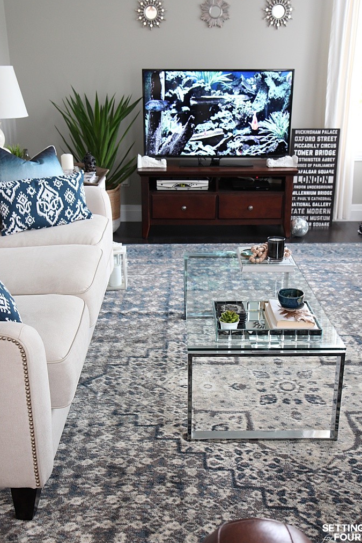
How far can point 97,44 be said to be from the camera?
487 cm

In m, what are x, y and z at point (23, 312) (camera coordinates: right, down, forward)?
(-0.58, 0.15, 2.03)

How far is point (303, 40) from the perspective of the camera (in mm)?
4868

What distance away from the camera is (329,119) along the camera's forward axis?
16.2 ft

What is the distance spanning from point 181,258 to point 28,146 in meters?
2.06

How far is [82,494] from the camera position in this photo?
5.94 ft

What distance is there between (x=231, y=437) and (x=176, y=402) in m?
0.33

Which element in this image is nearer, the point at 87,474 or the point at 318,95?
the point at 87,474

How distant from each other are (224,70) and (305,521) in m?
3.84

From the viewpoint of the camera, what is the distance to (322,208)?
5085 millimetres

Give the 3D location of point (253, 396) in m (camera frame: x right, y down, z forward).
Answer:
(0.32, 0.55, 2.39)

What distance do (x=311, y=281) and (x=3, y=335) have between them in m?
2.63

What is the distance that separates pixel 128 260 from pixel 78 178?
1.03 metres

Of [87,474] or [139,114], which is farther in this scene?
[139,114]

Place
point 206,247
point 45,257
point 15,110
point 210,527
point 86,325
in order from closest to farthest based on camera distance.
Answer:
point 210,527, point 86,325, point 45,257, point 15,110, point 206,247

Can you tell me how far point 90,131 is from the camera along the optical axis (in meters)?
4.79

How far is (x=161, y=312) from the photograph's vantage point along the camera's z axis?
324 centimetres

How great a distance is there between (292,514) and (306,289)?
3.65ft

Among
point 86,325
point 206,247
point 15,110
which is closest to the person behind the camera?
point 86,325

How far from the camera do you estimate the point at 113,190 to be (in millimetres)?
4951

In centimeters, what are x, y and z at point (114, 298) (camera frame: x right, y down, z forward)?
(-42, 17, 345)

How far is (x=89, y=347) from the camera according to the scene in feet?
9.26

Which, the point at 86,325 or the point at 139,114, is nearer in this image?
the point at 86,325
